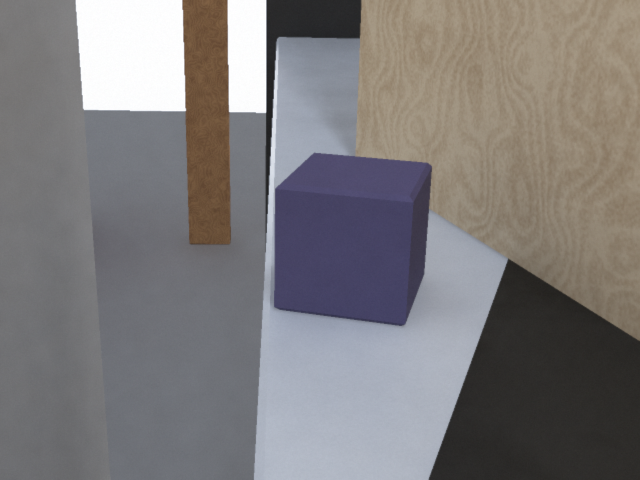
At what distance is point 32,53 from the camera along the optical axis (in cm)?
65.3

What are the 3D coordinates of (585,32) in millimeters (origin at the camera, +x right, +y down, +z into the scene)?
(70, -55, 225)

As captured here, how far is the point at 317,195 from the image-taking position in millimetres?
216

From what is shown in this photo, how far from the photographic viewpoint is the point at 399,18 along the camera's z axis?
1.058ft

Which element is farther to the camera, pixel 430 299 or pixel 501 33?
pixel 501 33

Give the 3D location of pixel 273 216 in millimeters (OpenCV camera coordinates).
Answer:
(-17, -8, 305)

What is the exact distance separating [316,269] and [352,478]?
0.072 m

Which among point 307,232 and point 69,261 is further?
point 69,261

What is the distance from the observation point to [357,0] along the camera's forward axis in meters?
0.780

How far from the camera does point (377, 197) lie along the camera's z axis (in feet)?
0.699

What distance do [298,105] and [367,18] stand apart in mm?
149

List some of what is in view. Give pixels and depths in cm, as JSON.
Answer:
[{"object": "block", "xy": [351, 237], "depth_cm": 21.8}]

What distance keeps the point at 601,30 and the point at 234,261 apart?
2457 mm

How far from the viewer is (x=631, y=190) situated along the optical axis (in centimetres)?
21.5

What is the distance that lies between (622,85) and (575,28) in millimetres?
24

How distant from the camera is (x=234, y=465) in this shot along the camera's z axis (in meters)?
1.655

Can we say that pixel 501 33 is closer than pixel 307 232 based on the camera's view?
No

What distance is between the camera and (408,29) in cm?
31.7
